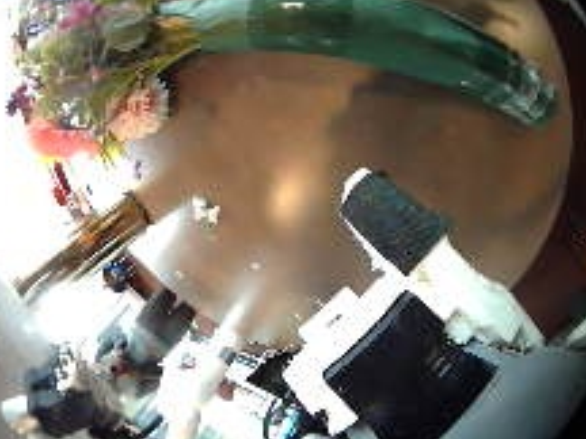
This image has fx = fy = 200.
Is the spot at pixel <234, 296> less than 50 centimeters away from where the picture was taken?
Yes.
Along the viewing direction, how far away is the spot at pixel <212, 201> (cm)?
Roughly 23 centimeters.
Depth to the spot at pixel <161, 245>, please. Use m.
Roughly 0.39 meters.
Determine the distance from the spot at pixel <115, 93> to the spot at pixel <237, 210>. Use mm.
Roughly 166 millimeters.
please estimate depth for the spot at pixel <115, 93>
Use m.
Roughly 0.10 meters.
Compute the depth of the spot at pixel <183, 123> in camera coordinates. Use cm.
Roughly 18 centimeters.
